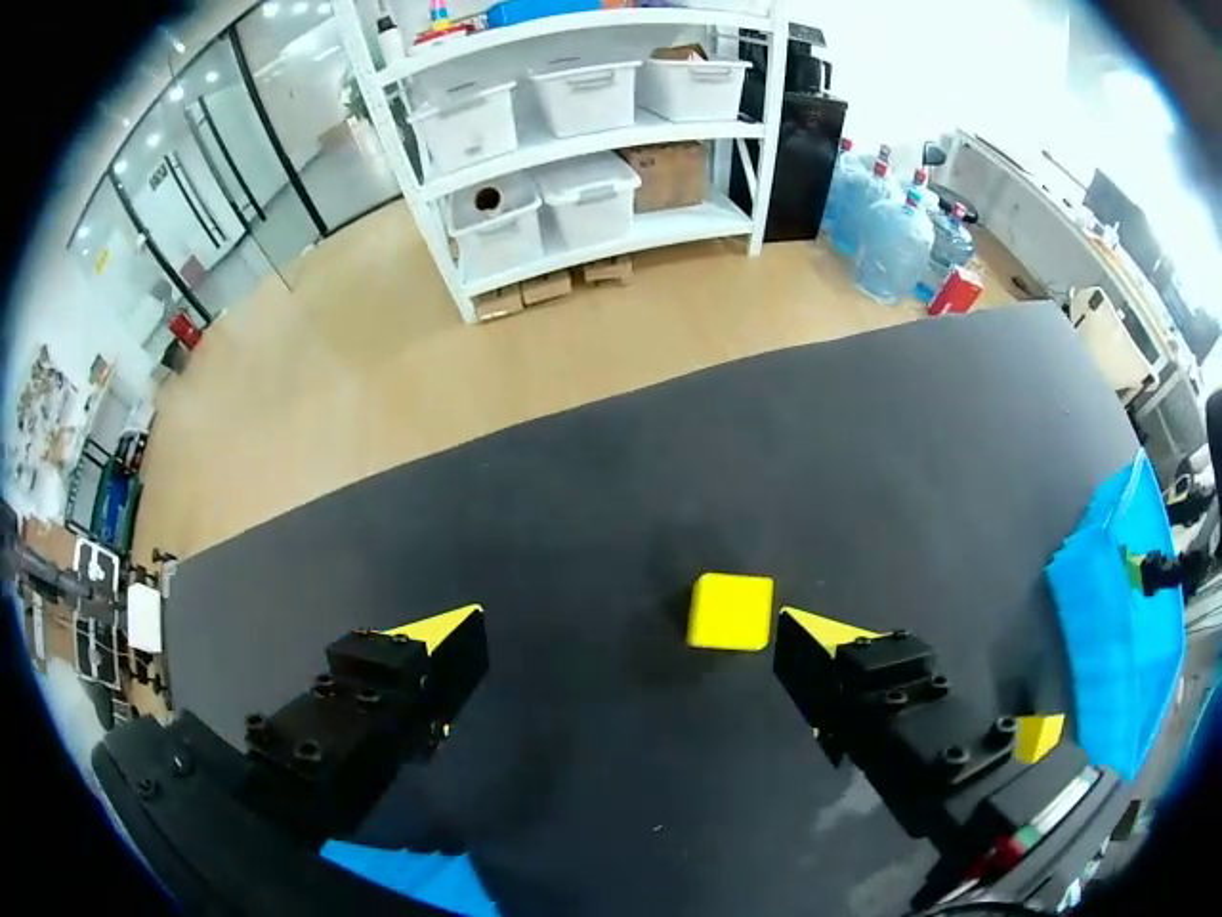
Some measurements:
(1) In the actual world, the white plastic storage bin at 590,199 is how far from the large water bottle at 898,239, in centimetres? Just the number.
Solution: 105.9
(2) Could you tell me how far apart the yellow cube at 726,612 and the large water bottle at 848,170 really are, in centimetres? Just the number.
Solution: 173.4
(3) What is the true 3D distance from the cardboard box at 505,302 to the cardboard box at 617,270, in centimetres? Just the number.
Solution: 40.9
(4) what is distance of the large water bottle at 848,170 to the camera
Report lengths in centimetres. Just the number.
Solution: 107.9
